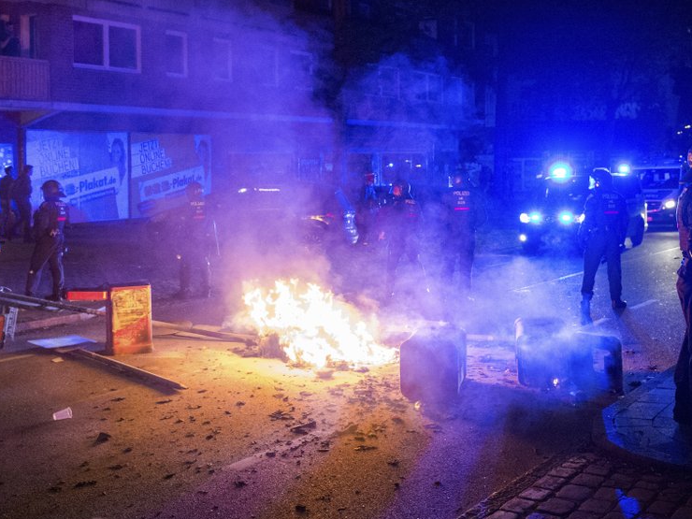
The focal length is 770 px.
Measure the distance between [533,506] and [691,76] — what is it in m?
46.1

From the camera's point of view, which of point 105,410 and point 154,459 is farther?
point 105,410

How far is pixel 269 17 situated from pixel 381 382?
1985 cm

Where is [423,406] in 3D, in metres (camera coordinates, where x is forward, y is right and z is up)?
(5.93, 0.59, -1.12)

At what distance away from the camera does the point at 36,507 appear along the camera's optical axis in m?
4.07

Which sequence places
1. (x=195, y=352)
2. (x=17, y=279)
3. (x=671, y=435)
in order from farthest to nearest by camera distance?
1. (x=17, y=279)
2. (x=195, y=352)
3. (x=671, y=435)

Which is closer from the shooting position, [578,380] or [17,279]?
[578,380]

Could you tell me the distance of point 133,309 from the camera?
7.66 metres

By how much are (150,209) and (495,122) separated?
23.0 m

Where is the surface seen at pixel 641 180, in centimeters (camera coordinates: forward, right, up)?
(2526, 952, 257)

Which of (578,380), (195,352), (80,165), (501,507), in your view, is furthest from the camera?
(80,165)

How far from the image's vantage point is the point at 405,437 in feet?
17.3

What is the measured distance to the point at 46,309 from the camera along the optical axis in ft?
31.0

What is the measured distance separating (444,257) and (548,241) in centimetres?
734

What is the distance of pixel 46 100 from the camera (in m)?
20.2

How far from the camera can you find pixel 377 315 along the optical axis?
31.5 feet

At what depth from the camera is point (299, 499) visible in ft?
13.8

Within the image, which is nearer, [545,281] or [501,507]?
[501,507]

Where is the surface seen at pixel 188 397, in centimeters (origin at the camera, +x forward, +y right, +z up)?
(609, -126, -110)

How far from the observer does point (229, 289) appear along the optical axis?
493 inches

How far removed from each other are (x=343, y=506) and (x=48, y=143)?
65.9 ft

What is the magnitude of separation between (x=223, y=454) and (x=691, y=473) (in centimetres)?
281

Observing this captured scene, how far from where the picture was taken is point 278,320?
8148 millimetres
